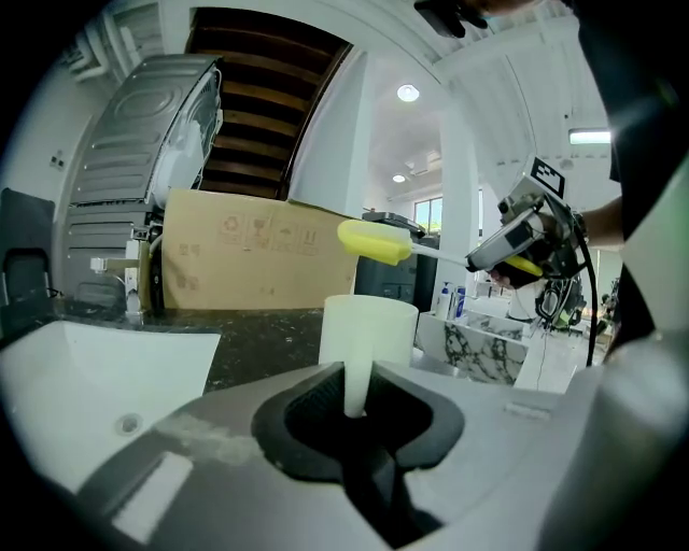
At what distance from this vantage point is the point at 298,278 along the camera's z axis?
403mm

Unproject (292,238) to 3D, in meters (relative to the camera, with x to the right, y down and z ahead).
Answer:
(-0.134, -0.099, 0.367)

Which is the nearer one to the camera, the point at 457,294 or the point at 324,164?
the point at 457,294

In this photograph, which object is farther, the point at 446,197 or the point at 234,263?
the point at 446,197

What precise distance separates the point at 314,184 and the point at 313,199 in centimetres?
13.7

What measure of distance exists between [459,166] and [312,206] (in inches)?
51.53

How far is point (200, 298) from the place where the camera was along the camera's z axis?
29.7 centimetres

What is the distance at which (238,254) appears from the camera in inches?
12.55

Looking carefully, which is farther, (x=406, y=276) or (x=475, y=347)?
(x=406, y=276)

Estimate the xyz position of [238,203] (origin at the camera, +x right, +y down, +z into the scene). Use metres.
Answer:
(-0.237, -0.165, 0.292)

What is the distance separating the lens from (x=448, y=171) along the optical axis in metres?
1.036

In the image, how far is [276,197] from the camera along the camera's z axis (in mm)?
1869

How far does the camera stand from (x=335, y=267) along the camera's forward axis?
450 mm

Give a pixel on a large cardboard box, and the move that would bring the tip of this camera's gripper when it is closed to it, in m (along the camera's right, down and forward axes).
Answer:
[258, 254], offset (-0.212, -0.112, 0.230)

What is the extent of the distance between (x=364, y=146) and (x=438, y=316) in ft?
2.972

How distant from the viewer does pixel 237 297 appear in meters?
0.338

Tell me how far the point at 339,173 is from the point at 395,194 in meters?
4.158

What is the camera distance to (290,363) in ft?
0.595
